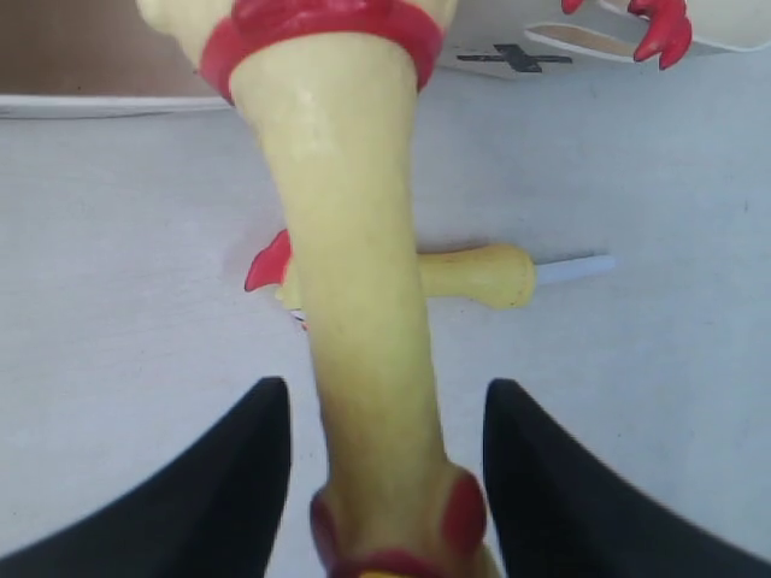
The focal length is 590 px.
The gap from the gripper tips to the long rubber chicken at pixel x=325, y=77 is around 69 millimeters.
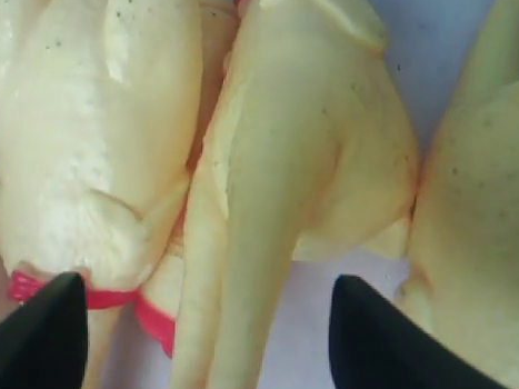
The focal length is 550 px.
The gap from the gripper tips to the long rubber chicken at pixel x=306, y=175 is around 55 millimeters.
